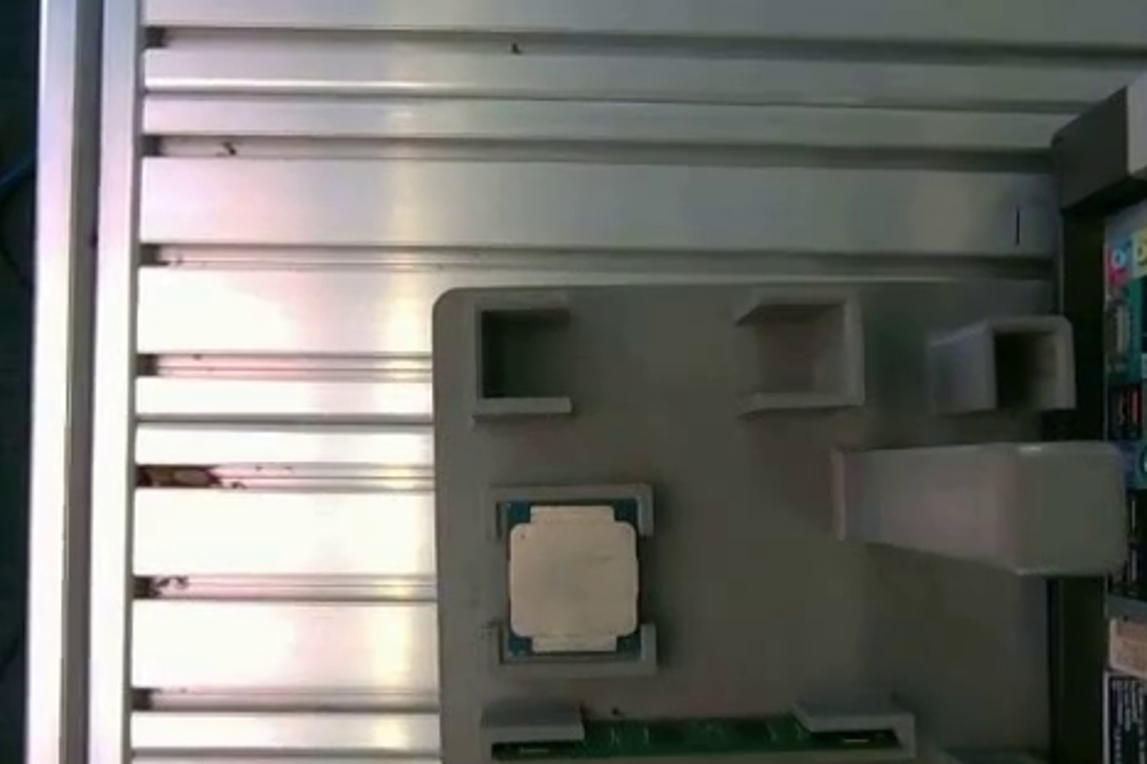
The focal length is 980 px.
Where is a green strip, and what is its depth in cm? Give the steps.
Position in the image: (708, 735)
Edge pixels: (501, 742), (892, 732)
Apparent span = √((892 - 501)² + (742 - 732)²) = 391 px
Actual span ≈ 13.1 cm
Distance = focal length · actual span / apparent span = 980 · 13.1 / 391 = 32.8 cm
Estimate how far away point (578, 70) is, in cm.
35.4
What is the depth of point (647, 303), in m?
0.34
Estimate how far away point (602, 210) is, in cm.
35.2
